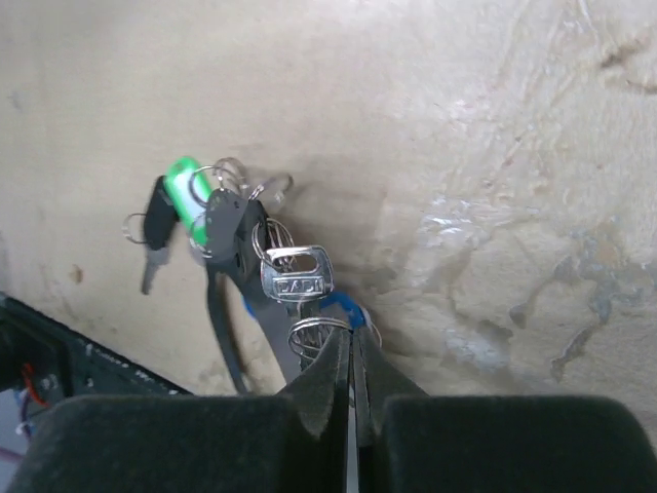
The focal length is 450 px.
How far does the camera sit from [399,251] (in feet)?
0.549

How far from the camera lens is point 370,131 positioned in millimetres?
165

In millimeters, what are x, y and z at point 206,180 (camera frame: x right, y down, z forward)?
(-60, -33, 225)

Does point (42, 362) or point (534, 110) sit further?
point (42, 362)

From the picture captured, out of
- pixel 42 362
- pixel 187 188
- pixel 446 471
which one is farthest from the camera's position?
pixel 42 362

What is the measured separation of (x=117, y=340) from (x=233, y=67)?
225 millimetres

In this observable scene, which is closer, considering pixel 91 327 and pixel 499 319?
pixel 499 319

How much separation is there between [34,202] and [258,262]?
28.6cm

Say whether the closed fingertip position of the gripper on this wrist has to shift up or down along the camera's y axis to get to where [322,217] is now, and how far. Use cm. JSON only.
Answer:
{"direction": "up", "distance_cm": 4.0}

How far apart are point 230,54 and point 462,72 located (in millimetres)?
110

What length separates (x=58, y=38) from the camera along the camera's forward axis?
0.955 feet

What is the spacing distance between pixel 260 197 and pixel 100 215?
163mm

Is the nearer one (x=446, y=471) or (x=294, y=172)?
(x=446, y=471)

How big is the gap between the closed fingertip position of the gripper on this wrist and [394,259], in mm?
36

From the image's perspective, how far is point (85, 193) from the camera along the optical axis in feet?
1.023

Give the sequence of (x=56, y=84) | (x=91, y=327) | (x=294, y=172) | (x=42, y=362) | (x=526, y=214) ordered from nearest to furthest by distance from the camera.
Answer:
(x=526, y=214), (x=294, y=172), (x=56, y=84), (x=91, y=327), (x=42, y=362)

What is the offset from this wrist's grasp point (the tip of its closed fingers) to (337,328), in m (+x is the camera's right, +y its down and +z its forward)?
(-0.005, 0.000, 0.005)

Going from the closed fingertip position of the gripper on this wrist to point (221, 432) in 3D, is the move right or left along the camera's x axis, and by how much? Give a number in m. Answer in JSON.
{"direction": "left", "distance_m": 0.016}

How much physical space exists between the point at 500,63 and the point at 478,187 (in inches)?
1.50

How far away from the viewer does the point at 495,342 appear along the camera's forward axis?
0.151 meters

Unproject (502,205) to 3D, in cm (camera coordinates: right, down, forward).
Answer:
(5.6, -1.3, 14.0)

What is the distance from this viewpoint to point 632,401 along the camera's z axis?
0.416 ft

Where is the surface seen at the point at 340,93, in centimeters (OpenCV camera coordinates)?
(0.5, -5.8, 17.0)

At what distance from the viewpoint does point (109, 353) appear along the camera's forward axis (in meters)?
0.344

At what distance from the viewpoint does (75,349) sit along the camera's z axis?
377 mm

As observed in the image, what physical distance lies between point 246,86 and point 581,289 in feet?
0.511

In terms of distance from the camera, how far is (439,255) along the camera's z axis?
0.516 ft
